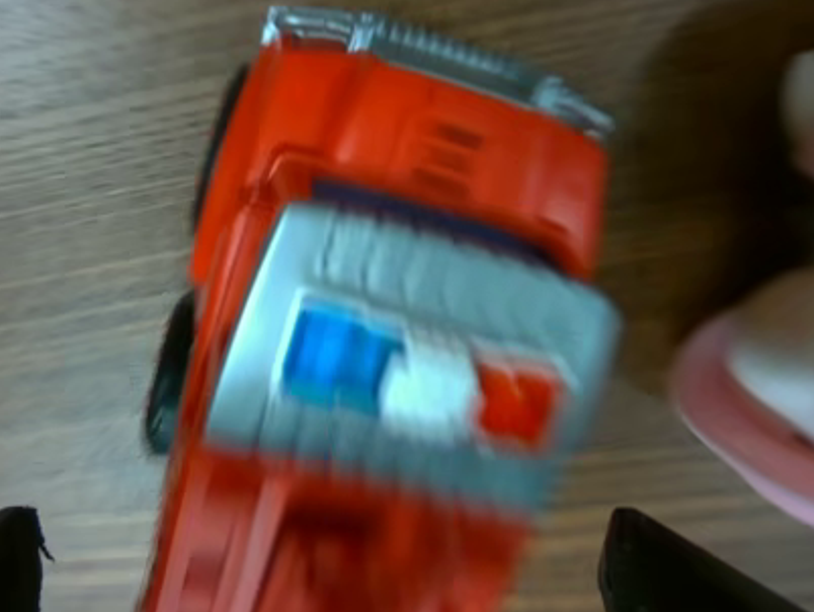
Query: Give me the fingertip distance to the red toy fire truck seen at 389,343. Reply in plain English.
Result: Straight-line range from the fingertips to the red toy fire truck seen at 389,343: 44 millimetres.
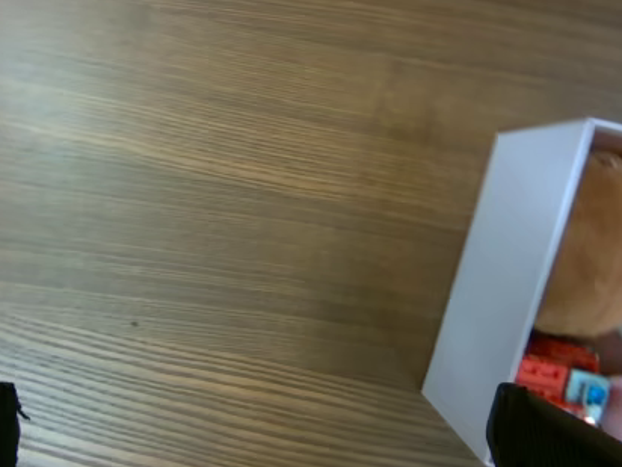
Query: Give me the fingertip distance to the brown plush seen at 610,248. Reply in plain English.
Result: Straight-line range from the fingertips to the brown plush seen at 610,248: 251 millimetres.
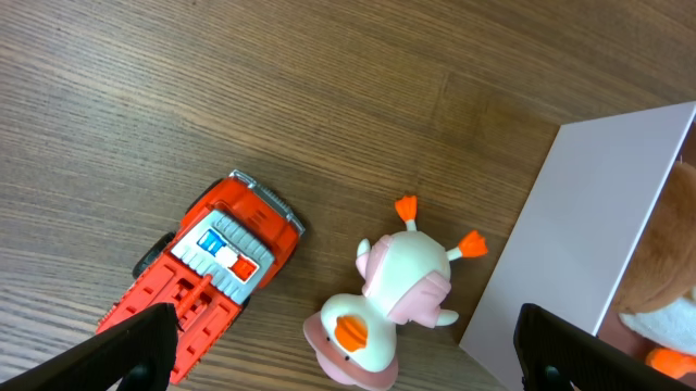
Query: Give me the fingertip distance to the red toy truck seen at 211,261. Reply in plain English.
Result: Straight-line range from the fingertips to the red toy truck seen at 211,261: 89 millimetres.
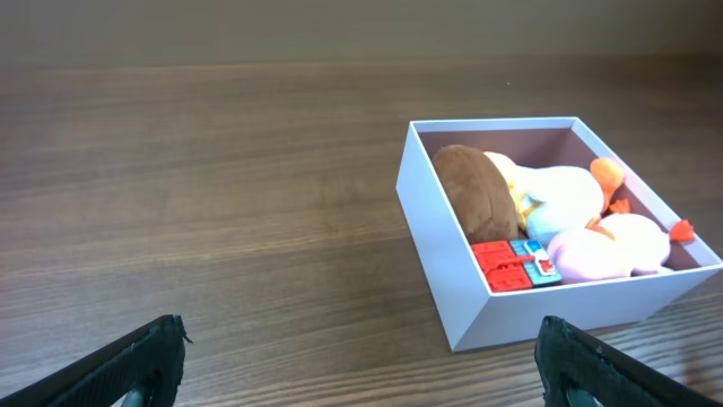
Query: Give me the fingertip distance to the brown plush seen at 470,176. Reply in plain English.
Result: Straight-line range from the fingertips to the brown plush seen at 470,176: 247 millimetres.
